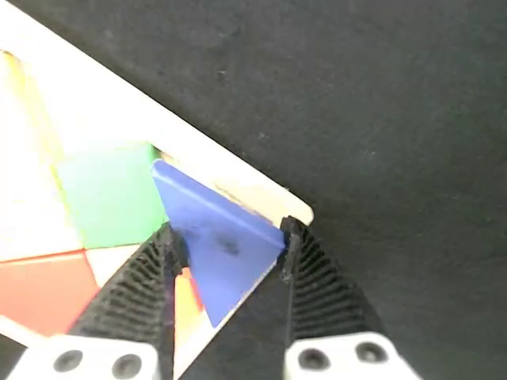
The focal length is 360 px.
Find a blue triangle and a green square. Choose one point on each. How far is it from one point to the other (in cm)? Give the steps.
Blue triangle: pixel (233, 245), depth: about 12.0 cm
Green square: pixel (113, 201), depth: about 12.6 cm
Gap in the image plane: about 4.5 cm
Depth gap = 12.6 - 12.0 = 0.6 cm
Distance = sqrt(gap in the image plane^2 + depth gap^2) = sqrt(4.5^2 + 0.6^2) = 4.5 cm
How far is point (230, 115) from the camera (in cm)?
12.0
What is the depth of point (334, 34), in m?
0.111
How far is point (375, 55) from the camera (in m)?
0.114
